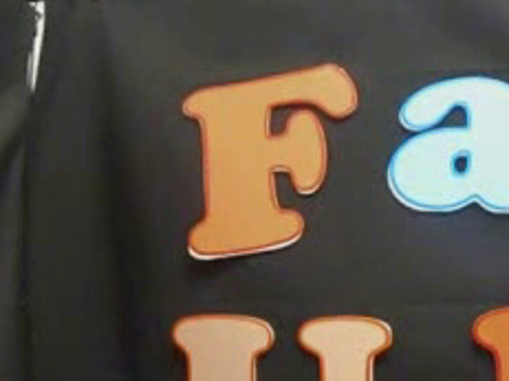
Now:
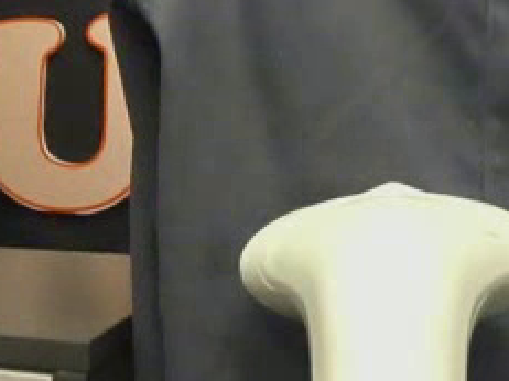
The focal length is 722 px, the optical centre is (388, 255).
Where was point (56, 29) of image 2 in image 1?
[264, 329]
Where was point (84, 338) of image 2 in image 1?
out of view
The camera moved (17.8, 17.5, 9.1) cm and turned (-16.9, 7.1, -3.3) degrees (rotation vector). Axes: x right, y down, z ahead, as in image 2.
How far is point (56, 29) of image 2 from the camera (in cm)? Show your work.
Match in image 1: (264, 329)
Lens distortion: too large to triangulate
Depth by eye ≈ 97.9 cm
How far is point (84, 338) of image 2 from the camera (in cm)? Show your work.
Match in image 1: out of view, so can't triangulate
Depth by eye ≈ 33.9 cm
